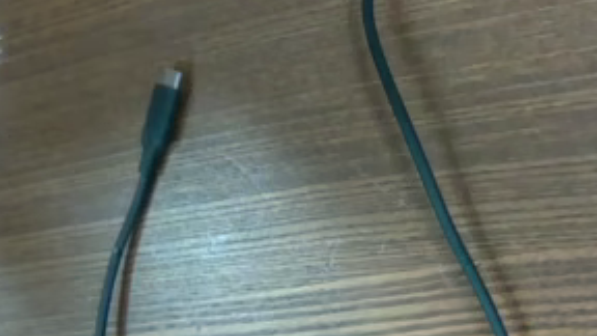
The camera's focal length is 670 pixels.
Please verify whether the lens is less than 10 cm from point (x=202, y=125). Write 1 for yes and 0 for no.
0
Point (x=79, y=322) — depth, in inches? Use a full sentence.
Point (x=79, y=322) lies at roughly 10.8 in from the camera.
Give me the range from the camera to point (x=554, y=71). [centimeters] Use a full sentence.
Point (x=554, y=71) is at a depth of 21.2 cm.
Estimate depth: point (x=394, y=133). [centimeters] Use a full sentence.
The camera sees point (x=394, y=133) at a depth of 23.0 cm.
